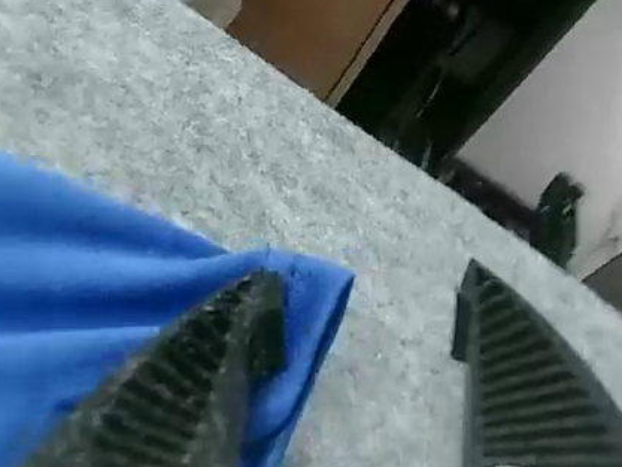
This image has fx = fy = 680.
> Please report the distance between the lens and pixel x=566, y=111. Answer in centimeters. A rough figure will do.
The camera sees pixel x=566, y=111 at a depth of 124 cm.
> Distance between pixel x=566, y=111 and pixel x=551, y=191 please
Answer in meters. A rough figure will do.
The distance from pixel x=566, y=111 to pixel x=551, y=191 is 0.16 m.
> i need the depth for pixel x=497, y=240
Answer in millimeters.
The distance between the lens and pixel x=497, y=240 is 231 mm.
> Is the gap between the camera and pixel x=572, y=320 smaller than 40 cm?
Yes.
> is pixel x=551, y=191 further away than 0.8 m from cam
Yes.
